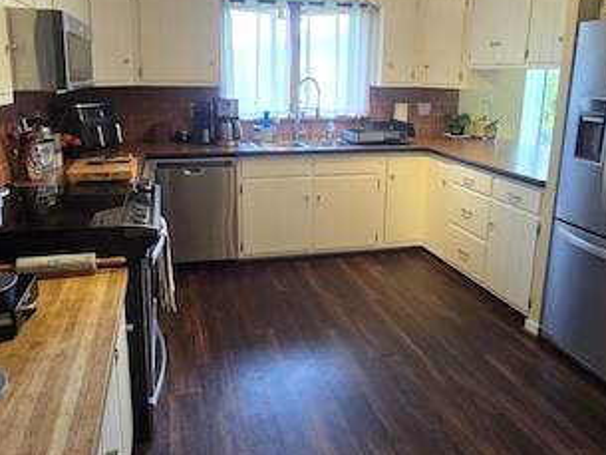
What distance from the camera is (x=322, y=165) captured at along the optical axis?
3921mm

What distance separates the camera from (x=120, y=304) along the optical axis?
154cm

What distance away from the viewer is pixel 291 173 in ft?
12.7

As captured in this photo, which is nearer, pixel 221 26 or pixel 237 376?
pixel 237 376

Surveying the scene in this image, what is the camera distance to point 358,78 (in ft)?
14.5

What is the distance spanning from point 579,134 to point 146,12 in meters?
3.04

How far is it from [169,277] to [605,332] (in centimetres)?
211

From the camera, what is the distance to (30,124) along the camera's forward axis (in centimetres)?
273

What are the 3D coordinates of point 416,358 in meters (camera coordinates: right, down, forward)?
(0.60, 0.68, 2.80)

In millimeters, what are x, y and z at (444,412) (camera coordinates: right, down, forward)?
(632, 816, 2373)

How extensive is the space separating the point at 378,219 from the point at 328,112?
3.52 ft

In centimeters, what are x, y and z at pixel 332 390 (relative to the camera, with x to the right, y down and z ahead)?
(14, 76, 251)

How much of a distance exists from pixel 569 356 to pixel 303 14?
318 centimetres

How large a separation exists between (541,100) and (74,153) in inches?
139

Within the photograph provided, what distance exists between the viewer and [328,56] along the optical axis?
435cm

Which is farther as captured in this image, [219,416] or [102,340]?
[219,416]

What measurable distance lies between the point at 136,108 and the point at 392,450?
3.14 metres

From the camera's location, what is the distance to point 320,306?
3.35 metres

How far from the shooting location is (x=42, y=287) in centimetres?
161

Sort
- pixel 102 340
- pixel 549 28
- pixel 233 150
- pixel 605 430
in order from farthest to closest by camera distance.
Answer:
1. pixel 233 150
2. pixel 549 28
3. pixel 605 430
4. pixel 102 340

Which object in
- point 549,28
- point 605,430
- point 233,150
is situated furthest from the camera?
point 233,150

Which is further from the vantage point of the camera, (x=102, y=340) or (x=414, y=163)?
(x=414, y=163)

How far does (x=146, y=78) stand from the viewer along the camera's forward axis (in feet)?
12.7
